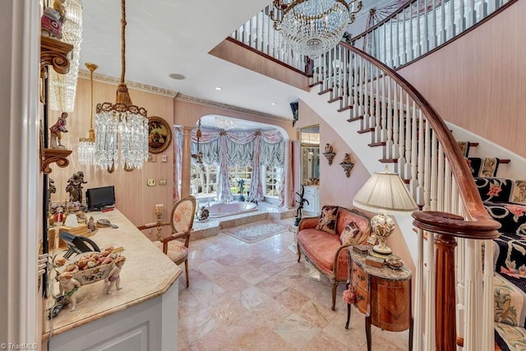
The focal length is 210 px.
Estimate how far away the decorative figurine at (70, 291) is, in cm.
94.6
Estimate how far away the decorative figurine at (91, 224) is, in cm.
198.2
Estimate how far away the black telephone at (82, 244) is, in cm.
128.1
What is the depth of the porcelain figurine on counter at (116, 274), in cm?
106.9
